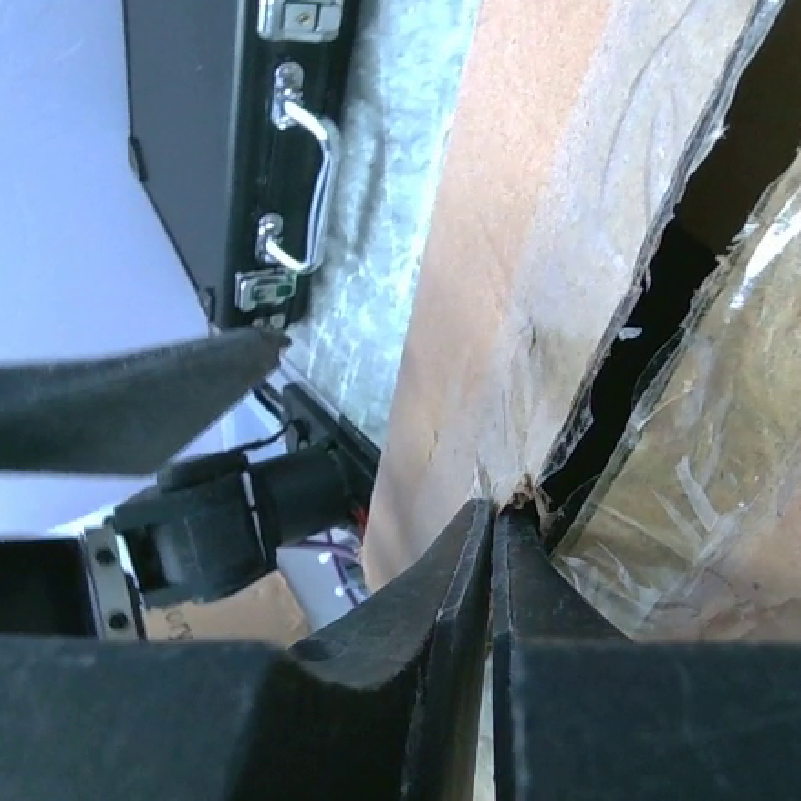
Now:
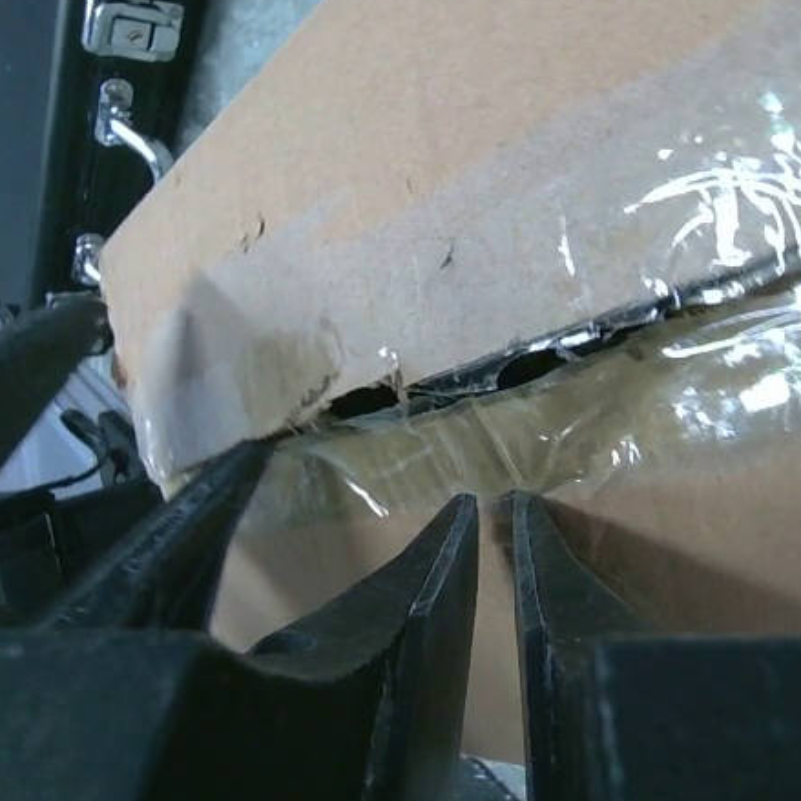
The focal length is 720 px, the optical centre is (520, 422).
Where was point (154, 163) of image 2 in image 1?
[324, 140]
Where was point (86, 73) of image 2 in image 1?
[262, 61]
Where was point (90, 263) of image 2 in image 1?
[272, 243]
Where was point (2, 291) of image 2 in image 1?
[201, 275]
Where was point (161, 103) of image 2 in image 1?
[327, 82]
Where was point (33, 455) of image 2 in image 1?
[229, 422]
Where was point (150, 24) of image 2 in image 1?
[316, 5]
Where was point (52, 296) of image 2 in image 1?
[240, 276]
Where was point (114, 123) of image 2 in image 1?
[287, 105]
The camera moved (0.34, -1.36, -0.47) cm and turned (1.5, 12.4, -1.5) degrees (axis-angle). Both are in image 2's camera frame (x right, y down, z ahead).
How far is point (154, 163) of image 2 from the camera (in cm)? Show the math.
In image 1: (324, 140)
Lens distortion: small
With the camera's turn undone = (324, 140) rotated by (-1.5, -12.4, 1.5) degrees = (154, 131)
Shift in y = 131 - 163 = -32 px
Pixels from centre = 131 - 422 = -291 px
Depth = (focal length * move down - pixels from centre * move ahead) / shift = (720 * (-1.36) - (-291) * (-0.47)) / (-32) = (-979.2 - 136.77) / (-32) = -1115.97 / (-32) = 34.9 cm
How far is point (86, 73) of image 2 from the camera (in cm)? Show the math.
In image 1: (262, 61)
Lens distortion: small
With the camera's turn undone = (262, 61) rotated by (-1.5, -12.4, 1.5) degrees = (84, 37)
Shift in y = 37 - 73 = -36 px
Pixels from centre = 37 - 422 = -385 px
Depth = (focal length * move down - pixels from centre * move ahead) / shift = (720 * (-1.36) - (-385) * (-0.47)) / (-36) = (-979.2 - 180.95) / (-36) = -1160.15 / (-36) = 32.2 cm
